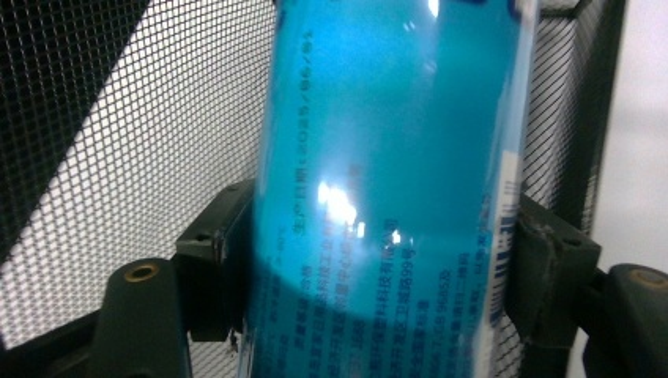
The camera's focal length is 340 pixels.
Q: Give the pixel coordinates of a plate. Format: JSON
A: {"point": null}
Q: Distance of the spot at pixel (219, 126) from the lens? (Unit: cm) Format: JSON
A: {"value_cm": 23.0}
